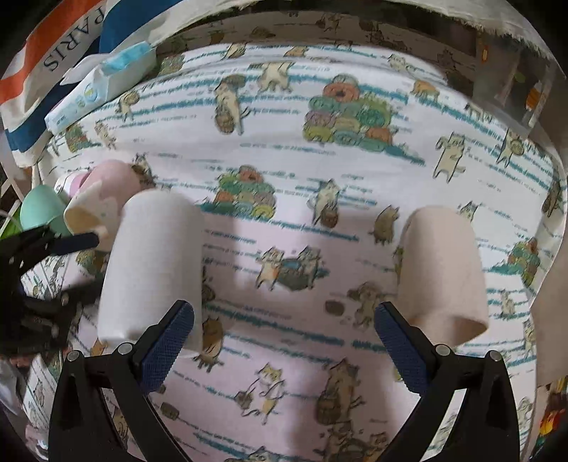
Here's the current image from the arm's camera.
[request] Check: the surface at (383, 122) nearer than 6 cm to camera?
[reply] No
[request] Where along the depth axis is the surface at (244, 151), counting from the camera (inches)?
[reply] 7.7 in
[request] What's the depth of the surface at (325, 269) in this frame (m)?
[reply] 0.193 m
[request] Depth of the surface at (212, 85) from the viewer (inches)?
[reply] 5.6 in
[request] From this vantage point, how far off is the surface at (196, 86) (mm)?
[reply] 144 mm
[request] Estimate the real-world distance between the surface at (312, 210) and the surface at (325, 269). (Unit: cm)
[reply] 6.7 cm
